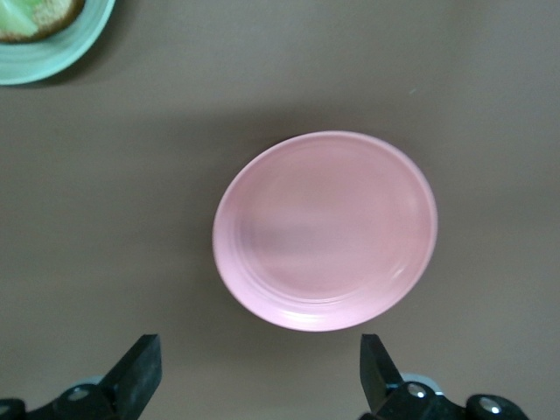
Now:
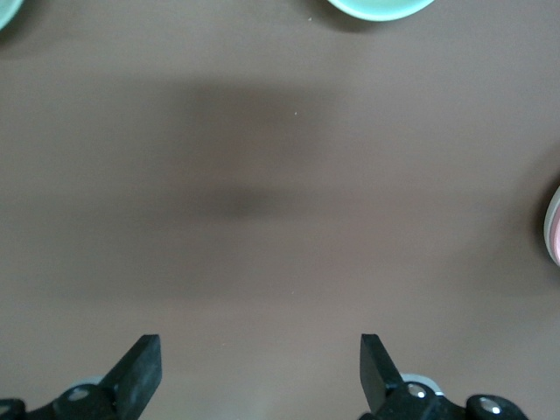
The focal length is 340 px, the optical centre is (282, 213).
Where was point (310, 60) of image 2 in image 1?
[428, 22]
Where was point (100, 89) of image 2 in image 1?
[190, 96]
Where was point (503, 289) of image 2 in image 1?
out of view
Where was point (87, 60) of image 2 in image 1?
[174, 65]
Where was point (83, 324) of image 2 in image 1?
[183, 367]
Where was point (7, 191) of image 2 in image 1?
[98, 227]
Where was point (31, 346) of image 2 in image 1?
hidden
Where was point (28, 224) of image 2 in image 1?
[121, 261]
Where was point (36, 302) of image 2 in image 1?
hidden
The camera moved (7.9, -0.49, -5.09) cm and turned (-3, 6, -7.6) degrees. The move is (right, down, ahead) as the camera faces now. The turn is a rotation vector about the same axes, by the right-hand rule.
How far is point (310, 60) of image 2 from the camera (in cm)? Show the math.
Match in image 1: (428, 22)
Lens distortion: small
Without the rotation = (428, 22) rotated by (3, -6, 7.6) degrees = (416, 25)
Parallax in x = 416 − 310 = 106 px
Pixels from centre = 416 − 282 = 134 px
Depth = (focal length × move right − pixels from centre × move ahead) ÷ parallax = (340 × 7.9 − 134 × (-5.09)) ÷ 106 = (2686 − (-682.06)) ÷ 106 = 3368.06 ÷ 106 = 31.8 cm
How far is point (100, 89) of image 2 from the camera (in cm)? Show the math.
Match in image 1: (190, 96)
Lens distortion: small
Without the rotation = (190, 96) rotated by (3, -6, 7.6) degrees = (167, 57)
Parallax in x = 167 − 100 = 67 px
Pixels from centre = 167 − 282 = -115 px
Depth = (focal length × move right − pixels from centre × move ahead) ÷ parallax = (340 × 7.9 − (-115) × (-5.09)) ÷ 67 = (2686 − 585.35) ÷ 67 = 2100.65 ÷ 67 = 31.4 cm
